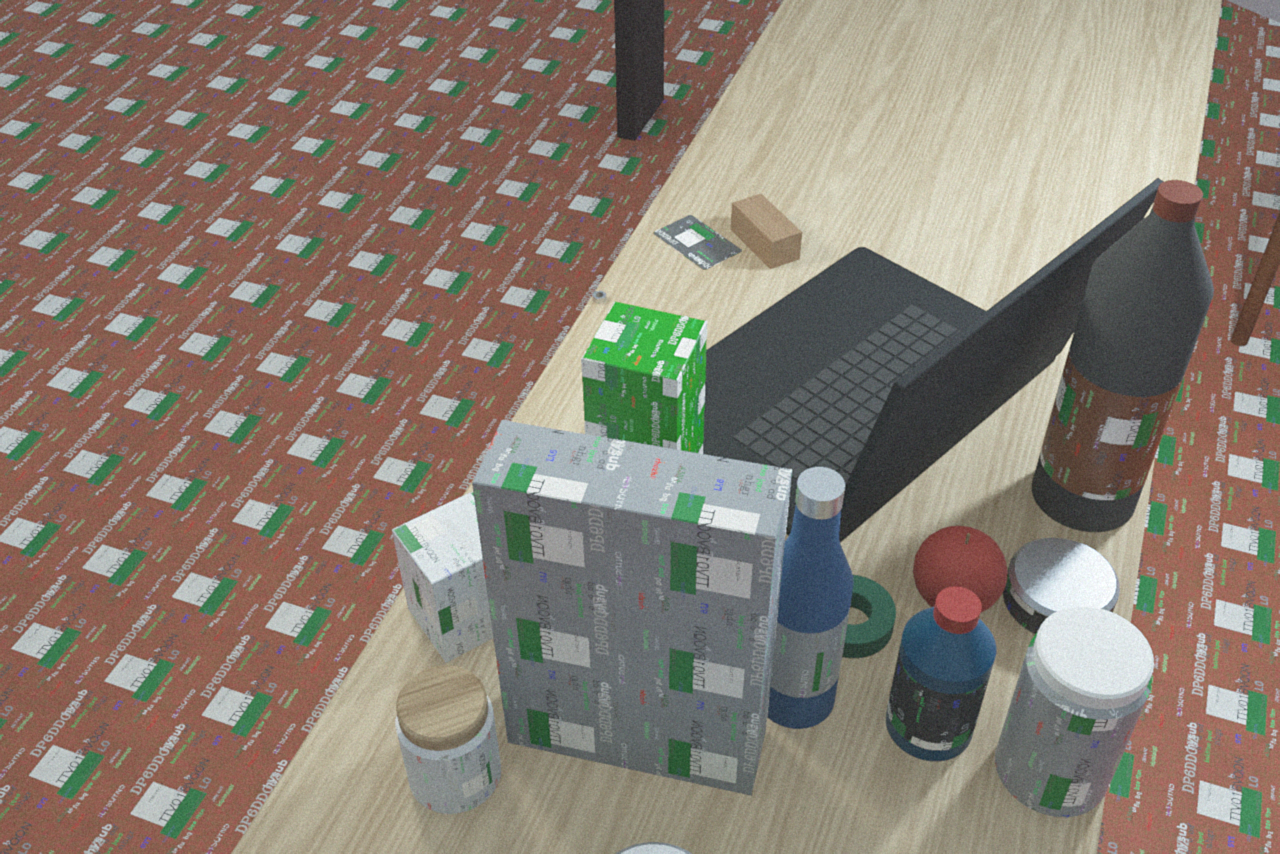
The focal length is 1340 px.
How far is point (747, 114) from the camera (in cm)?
161.6
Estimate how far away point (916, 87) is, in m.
1.659
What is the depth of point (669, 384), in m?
0.970
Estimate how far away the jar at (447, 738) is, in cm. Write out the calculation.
True size ≈ 10.5 cm
Edges: (433, 667), (462, 811)
Apparent size = √((462 − 433)² + (811 − 667)²) = 147 px
Depth = focal length × true size / apparent size = 1340 × 10.5 / 147 = 95.7 cm
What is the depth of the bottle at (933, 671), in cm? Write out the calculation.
True size ≈ 6.2 cm
Edges: (896, 662), (986, 684)
Apparent size = √((986 − 896)² + (684 − 662)²) = 93 px
Depth = focal length × true size / apparent size = 1340 × 6.2 / 93 = 89.3 cm
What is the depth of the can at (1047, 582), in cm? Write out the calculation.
True size ≈ 8.8 cm
Edges: (1003, 596), (1110, 565)
Apparent size = √((1110 − 1003)² + (596 − 565)²) = 111 px
Depth = focal length × true size / apparent size = 1340 × 8.8 / 111 = 106.2 cm
